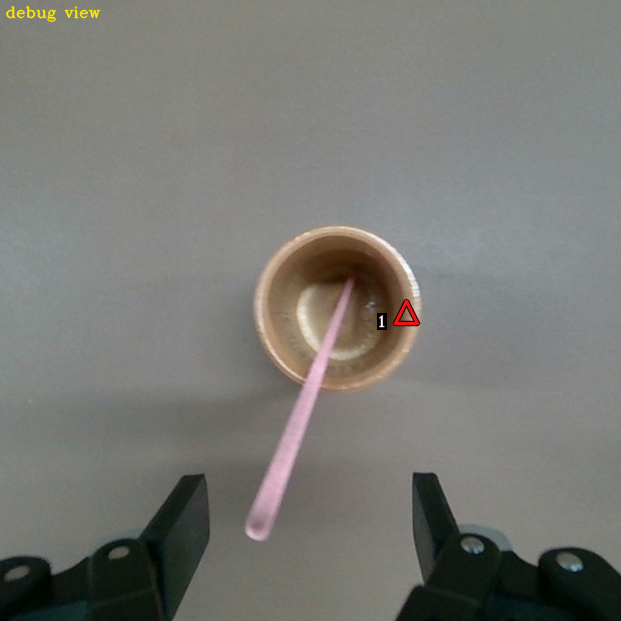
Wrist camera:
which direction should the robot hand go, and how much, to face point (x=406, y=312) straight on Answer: 4.2 centimetres right, then 5.1 centimetres up.
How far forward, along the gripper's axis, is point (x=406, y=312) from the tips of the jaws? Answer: 8.0 centimetres.
